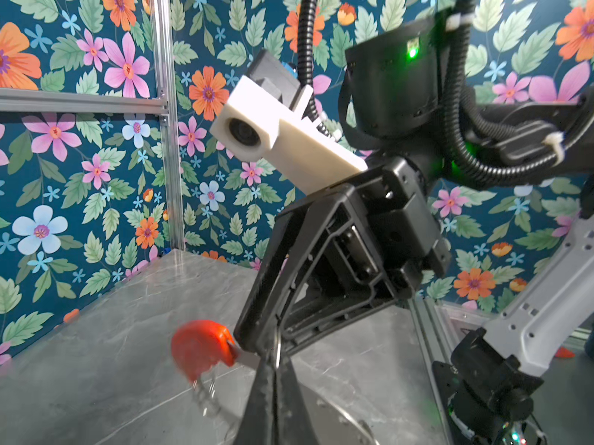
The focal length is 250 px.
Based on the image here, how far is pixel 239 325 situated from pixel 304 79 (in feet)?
0.445

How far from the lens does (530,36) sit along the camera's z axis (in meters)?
0.496

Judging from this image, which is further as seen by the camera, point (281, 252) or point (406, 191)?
point (281, 252)

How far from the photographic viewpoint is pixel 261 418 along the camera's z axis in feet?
0.207

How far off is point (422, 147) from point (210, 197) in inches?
26.58

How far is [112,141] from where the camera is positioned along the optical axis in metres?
0.547

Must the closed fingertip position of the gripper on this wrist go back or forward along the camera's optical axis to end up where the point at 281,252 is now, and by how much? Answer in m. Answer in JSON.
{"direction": "forward", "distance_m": 0.057}

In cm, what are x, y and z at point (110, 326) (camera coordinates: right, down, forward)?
(-38.2, 20.1, 47.8)

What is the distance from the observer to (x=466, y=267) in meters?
0.669

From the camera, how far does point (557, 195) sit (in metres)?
0.576

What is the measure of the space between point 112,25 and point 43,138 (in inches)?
10.68

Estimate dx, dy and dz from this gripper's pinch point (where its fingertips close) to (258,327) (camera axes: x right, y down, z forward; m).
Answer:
(-0.011, -0.004, 0.027)

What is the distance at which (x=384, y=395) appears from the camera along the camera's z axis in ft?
1.463

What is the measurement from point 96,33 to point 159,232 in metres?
0.469

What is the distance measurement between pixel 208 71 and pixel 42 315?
63.0 centimetres

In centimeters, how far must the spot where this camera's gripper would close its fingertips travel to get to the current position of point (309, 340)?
3.3

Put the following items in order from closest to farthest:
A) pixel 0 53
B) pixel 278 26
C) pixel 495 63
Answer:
pixel 0 53
pixel 495 63
pixel 278 26

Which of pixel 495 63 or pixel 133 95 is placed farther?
pixel 133 95

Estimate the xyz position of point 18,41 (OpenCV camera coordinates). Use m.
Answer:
(-0.439, -0.268, 0.359)

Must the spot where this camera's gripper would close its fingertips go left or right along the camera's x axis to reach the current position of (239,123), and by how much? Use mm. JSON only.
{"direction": "left", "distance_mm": 23}

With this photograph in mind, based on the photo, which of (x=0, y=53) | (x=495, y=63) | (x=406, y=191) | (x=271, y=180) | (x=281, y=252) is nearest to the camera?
(x=406, y=191)

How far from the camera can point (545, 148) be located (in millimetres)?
176

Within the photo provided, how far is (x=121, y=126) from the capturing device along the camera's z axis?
0.562 metres

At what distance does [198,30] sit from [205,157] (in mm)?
291

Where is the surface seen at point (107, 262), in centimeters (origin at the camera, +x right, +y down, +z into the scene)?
(-46.8, 9.3, 57.6)

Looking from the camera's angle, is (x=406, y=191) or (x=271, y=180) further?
(x=271, y=180)

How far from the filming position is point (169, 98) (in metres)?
0.661
